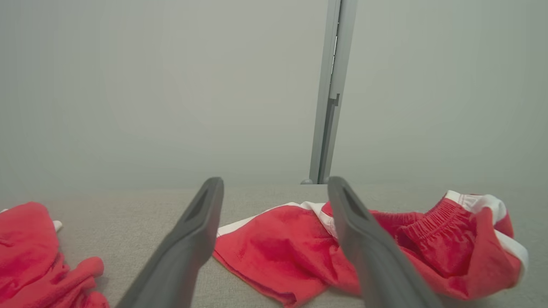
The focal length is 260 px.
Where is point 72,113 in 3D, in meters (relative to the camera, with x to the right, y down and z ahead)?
(-0.498, -0.102, 0.654)

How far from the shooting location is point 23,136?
25.87 inches

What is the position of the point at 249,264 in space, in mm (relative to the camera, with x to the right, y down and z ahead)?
(-26, 119, 277)

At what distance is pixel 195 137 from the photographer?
71.7 centimetres

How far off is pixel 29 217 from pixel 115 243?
0.109m

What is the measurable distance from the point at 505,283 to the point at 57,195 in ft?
3.083

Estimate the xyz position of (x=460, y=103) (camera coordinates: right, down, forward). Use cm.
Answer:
(56.5, -15.4, 77.5)

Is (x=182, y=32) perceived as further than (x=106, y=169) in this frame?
No

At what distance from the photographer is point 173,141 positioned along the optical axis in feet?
2.337

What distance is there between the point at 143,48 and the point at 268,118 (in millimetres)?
341

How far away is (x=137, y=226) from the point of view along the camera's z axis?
0.348 metres

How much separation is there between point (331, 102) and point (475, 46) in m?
0.436

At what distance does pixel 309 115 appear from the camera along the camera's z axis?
2.419 feet

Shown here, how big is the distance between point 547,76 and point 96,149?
4.397 feet

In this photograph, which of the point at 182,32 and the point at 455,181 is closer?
the point at 182,32

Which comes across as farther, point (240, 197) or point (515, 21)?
point (515, 21)

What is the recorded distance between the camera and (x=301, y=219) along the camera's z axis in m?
0.353

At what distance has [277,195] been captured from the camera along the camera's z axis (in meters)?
0.448

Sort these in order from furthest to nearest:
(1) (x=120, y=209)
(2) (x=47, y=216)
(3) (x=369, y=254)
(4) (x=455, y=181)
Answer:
(4) (x=455, y=181)
(1) (x=120, y=209)
(2) (x=47, y=216)
(3) (x=369, y=254)

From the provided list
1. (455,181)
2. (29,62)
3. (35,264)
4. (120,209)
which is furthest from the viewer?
(455,181)

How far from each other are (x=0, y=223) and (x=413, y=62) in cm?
88.8

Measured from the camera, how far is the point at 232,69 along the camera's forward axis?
66.8cm

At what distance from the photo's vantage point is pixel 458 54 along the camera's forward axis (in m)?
0.722
